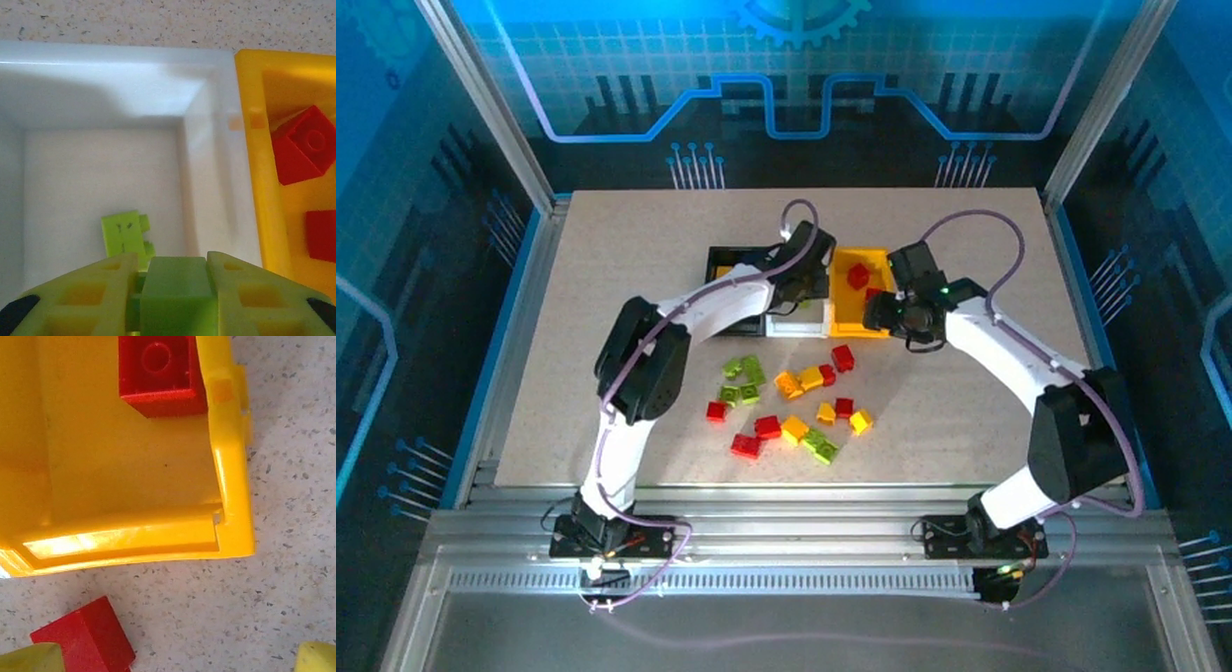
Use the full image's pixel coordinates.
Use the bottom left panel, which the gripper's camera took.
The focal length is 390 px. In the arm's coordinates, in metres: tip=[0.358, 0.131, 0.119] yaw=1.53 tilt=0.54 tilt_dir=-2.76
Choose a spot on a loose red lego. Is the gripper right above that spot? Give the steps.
Loose red lego: at (88, 648)
Spot straight below the gripper: (229, 592)
Offset right in the picture ≈ -0.064 m
Offset up in the picture ≈ -0.024 m
Picture right, in the arm's axes = (cos(yaw), sin(yaw)) = (cos(1.53), sin(1.53)) = (0.041, 0.999)
Picture up, in the arm's axes = (-sin(yaw), cos(yaw)) = (-0.999, 0.041)
Move = offset right · picture right + offset up · picture up = -0.064 · (0.041, 0.999) + (-0.024) · (-0.999, 0.041) = (0.021, -0.065) m
Goal = tip + move = (0.358, 0.131) + (0.021, -0.065) = (0.379, 0.066) m
Length of the move = √(0.021² + (-0.065)²) = 0.068 m
Lined up (within 0.02 m)? 0.068 ≥ 0.02, so no
